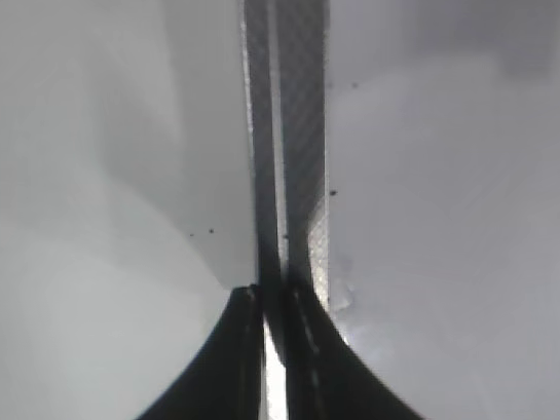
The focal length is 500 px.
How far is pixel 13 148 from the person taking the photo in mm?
112

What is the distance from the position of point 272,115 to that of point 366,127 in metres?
0.02

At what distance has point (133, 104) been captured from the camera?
4.33 inches

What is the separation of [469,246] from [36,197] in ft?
0.35

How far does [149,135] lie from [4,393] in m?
0.09

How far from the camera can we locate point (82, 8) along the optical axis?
101 millimetres

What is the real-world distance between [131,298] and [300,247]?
4.6 centimetres

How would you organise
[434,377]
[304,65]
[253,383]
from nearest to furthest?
[253,383], [304,65], [434,377]

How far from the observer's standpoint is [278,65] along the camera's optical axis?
0.357 feet

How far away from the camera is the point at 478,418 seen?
0.505 ft

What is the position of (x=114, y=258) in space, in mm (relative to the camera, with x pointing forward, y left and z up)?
(125, 41, -12)

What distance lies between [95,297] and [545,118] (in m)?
0.12

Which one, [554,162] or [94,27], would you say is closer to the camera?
[94,27]

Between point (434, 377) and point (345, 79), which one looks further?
point (434, 377)

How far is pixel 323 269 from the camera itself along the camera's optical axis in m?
0.13

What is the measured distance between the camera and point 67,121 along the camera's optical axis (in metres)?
0.11

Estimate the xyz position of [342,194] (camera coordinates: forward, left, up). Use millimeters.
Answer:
(122, -15, 4)

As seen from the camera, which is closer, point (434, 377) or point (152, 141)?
point (152, 141)

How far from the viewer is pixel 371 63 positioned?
110mm

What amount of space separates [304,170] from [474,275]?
0.179ft

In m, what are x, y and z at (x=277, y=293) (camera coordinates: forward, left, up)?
(0.125, 0.001, -0.020)

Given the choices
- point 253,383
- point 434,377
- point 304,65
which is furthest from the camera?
point 434,377

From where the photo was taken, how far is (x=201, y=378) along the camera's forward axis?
8.0 cm
